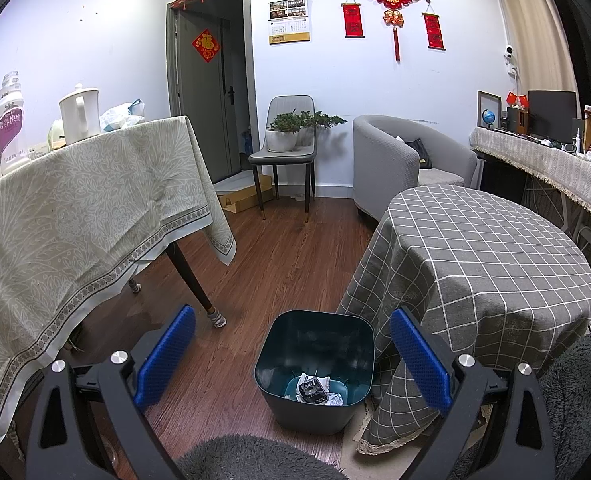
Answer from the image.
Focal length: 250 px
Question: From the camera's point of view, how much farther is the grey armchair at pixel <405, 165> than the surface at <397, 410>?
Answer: 70.2 centimetres.

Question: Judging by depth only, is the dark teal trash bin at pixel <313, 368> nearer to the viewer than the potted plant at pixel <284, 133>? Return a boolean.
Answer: True

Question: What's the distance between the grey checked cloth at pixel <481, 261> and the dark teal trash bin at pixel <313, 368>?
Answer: 56.0 centimetres.

